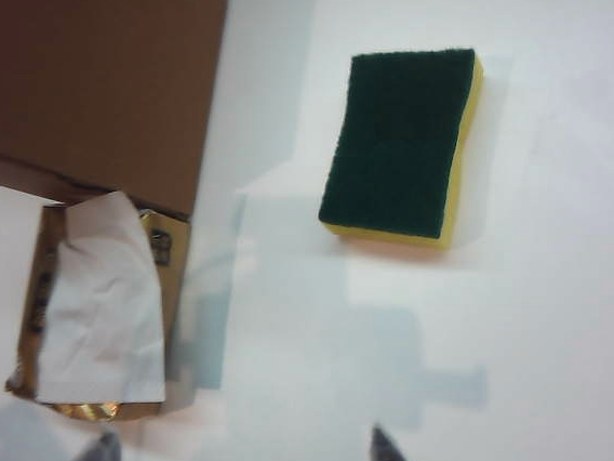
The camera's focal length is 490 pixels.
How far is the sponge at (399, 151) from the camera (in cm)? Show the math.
Actual span ≈ 10.5 cm
Opposite edges: (383, 239), (418, 51)
Span in the image = sqrt((418 - 383)^2 + (239 - 51)^2) = 191 px
Distance = focal length * actual span / span in the image = 490 * 10.5 / 191 = 26.9 cm
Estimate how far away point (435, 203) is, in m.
0.25
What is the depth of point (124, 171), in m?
0.30
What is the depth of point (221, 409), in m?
0.32
